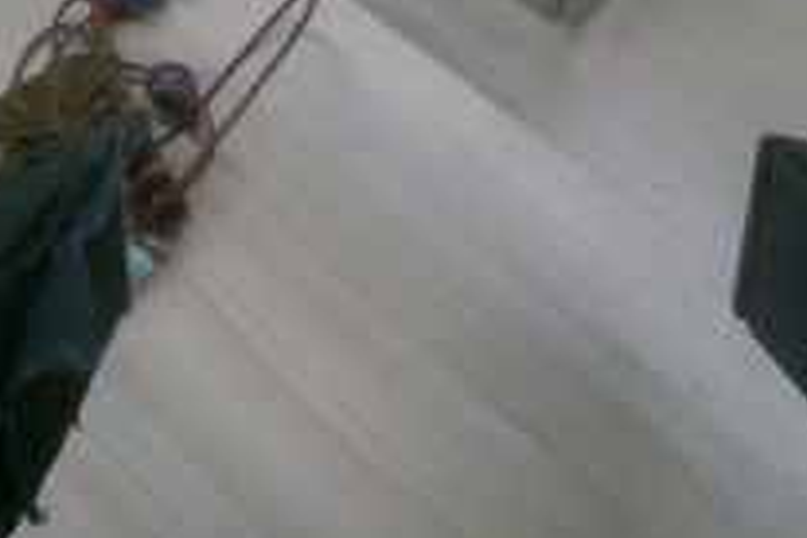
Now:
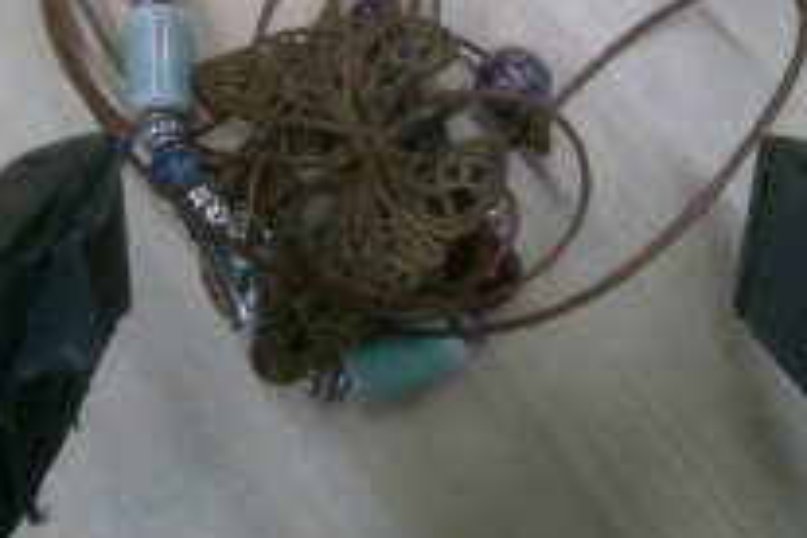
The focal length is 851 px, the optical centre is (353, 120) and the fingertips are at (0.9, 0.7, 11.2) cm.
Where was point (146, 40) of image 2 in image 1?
out of view
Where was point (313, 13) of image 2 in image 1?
[43, 68]
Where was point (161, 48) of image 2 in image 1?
out of view
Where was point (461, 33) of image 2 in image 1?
[134, 61]
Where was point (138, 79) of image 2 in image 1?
out of view
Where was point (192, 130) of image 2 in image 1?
out of view
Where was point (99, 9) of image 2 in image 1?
out of view
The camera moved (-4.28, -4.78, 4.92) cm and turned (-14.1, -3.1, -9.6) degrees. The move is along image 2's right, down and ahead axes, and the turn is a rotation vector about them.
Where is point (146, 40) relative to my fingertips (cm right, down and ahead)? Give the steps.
Same point in image 1: out of view, so can't triangulate
Depth by eye ≈ 12.0 cm
Right of the camera = (x − centre x) × depth ÷ focal length = (146 − 353) × 12.0 ÷ 851 = -2.9 cm
Down from the camera = (y − centre y) × depth ÷ focal length = (40 − 120) × 12.0 ÷ 851 = -1.1 cm
Offset = (right, down, depth) − fingertips = (-2.9, -1.1, 12.0) − (0.9, 0.7, 11.2) = (-3.8, -1.8, 0.8) cm
Between the fingers? maybe
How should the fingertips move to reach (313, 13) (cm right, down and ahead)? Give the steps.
Same point in image 1: (43, 68)
Lens distortion: small
Without the rotation = (43, 68) rotated by (14.1, 3.1, 9.6) degrees = (110, -196)
Disparity in y = -196 − 13 = -209 px
Pixels from centre = -196 − 120 = -316 px
Depth = (focal length × move down − pixels from centre × move ahead) ÷ disparity = (851 × (-4.78) − (-316) × 4.92) ÷ (-209) = (-4067.78 − (-1554.72)) ÷ (-209) = -2513.06 ÷ (-209) = 12.0 cm
Right of the camera = (x − centre x) × depth ÷ focal length = (313 − 353) × 12.0 ÷ 851 = -0.6 cm
Down from the camera = (y − centre y) × depth ÷ focal length = (13 − 120) × 12.0 ÷ 851 = -1.5 cm
Offset = (right, down, depth) − fingertips = (-0.6, -1.5, 12.0) − (0.9, 0.7, 11.2) = (-1.5, -2.2, 0.8) cm
Between the fingers? maybe
